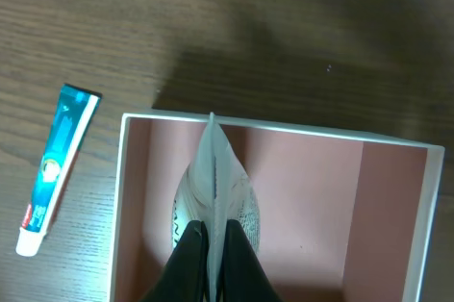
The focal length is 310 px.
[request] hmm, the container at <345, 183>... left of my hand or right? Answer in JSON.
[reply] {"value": "right"}
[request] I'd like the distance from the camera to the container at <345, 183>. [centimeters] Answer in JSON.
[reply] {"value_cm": 27.7}
